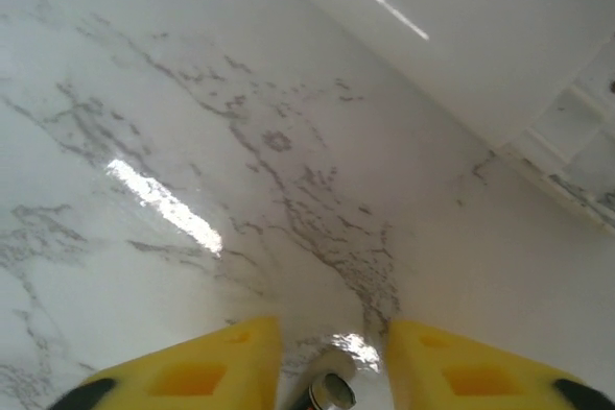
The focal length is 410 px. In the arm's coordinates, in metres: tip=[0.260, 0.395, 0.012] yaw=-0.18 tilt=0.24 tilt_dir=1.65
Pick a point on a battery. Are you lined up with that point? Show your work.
Battery: at (328, 398)
Where the gripper would land: (336, 336)
Gap right in the image: about -0.002 m
Gap up in the image: about -0.012 m
Image right, in the arm's axes = (cos(yaw), sin(yaw)) = (cos(-0.18), sin(-0.18)) = (0.984, -0.179)
Image up, in the arm's axes = (-sin(yaw), cos(yaw)) = (0.179, 0.984)
Move = gap right * image right + gap up * image up = -0.002 * (0.984, -0.179) + (-0.012) * (0.179, 0.984) = (-0.004, -0.011) m
New position = tip + move = (0.260, 0.395) + (-0.004, -0.011) = (0.256, 0.384) m
Length of the move = sqrt((-0.004)^2 + (-0.011)^2) = 0.012 m
Lined up (within 0.02 m)? 0.012 < 0.02, so yes
